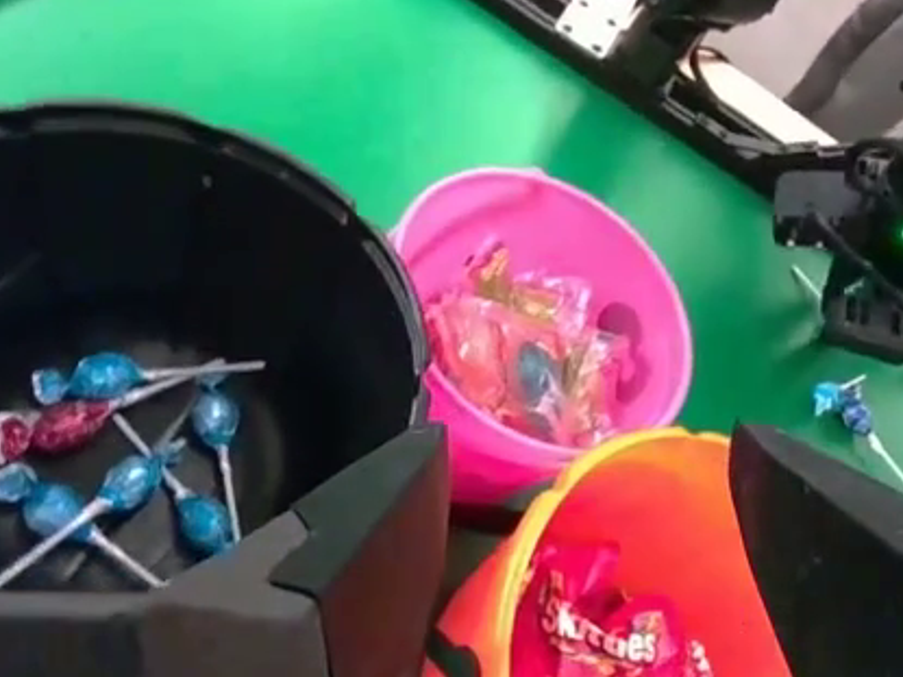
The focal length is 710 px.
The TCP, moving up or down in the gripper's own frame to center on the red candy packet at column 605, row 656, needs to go 16.0 cm down.
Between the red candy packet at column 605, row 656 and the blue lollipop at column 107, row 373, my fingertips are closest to the red candy packet.
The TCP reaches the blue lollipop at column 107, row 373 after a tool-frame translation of 19.9 cm left, 6.6 cm down and 18.7 cm forward.
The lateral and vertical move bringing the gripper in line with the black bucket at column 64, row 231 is 19.1 cm left and 0.1 cm up.
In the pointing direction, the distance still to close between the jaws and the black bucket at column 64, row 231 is 16.8 cm.
